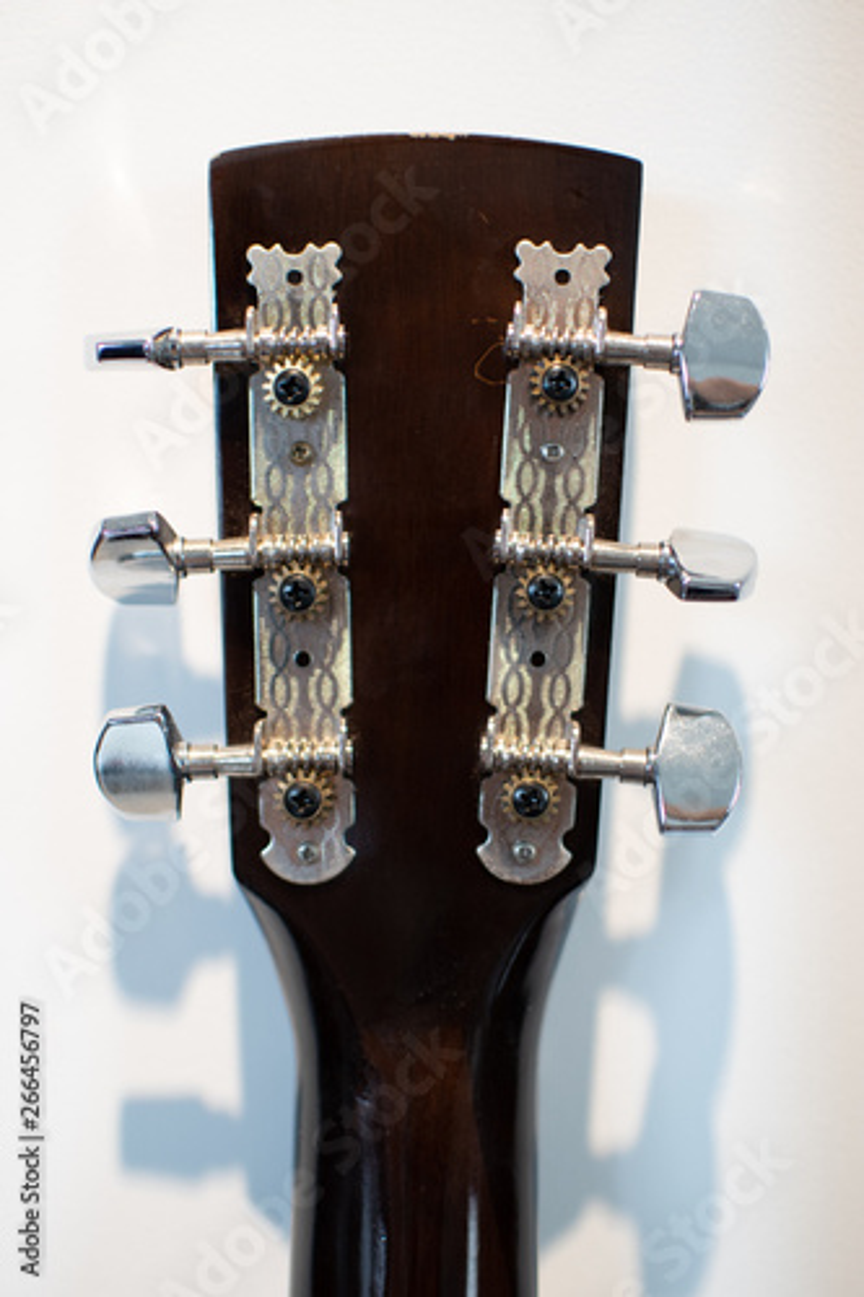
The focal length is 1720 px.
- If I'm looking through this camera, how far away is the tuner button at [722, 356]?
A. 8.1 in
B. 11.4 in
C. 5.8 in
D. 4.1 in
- B
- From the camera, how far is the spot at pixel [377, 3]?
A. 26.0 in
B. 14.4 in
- B
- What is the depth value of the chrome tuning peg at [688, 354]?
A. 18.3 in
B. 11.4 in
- B
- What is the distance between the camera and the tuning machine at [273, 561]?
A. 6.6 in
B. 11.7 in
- B
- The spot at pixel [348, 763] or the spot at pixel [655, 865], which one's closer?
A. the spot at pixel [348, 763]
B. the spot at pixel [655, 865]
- A
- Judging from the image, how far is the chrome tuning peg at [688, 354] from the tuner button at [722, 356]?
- 0.2 in
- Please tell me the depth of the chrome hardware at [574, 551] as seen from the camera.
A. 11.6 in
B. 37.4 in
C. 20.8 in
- A
